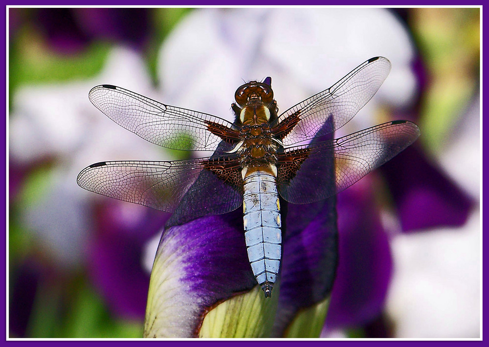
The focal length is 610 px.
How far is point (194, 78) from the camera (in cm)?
13.6
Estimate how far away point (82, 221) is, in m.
0.135
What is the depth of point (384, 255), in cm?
13.4
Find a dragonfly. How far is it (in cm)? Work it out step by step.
Pixel: (250, 157)
Edge pixels: (77, 179), (419, 135)
Size in the image = √((419 - 77)² + (179 - 135)²) = 345 px
Actual size ≈ 7.1 cm
Distance from the camera = focal length · actual size / size in the image = 610 · 7.1 / 345 = 12.6 cm
